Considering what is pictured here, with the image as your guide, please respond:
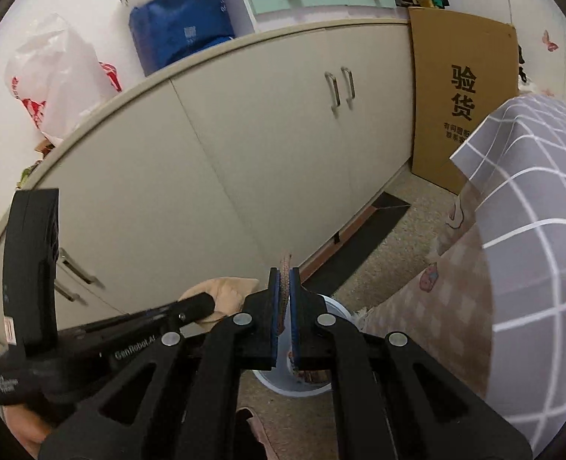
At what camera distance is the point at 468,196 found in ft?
0.65

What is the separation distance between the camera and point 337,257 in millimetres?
873

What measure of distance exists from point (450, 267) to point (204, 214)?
44.4 cm

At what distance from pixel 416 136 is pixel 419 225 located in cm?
42.2

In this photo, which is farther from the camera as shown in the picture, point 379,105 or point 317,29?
point 379,105

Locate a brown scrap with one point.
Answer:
(283,285)

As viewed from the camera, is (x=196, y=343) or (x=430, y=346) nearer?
(x=196, y=343)

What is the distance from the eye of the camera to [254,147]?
1.500 ft

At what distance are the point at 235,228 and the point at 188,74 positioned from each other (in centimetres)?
35.1

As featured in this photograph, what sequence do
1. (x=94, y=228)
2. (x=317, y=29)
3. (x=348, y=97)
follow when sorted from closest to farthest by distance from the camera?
(x=94, y=228), (x=317, y=29), (x=348, y=97)

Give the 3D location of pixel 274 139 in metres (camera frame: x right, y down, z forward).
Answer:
(-0.019, -0.197, 0.477)

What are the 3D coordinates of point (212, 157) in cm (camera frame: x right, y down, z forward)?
(-13.4, -13.7, 41.0)

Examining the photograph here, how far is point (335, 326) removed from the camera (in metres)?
0.07

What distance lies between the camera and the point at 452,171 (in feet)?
2.69

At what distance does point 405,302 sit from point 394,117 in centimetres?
83.2

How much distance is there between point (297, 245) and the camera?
2.406ft

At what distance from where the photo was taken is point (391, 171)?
0.93 meters

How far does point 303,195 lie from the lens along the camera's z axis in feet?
2.07
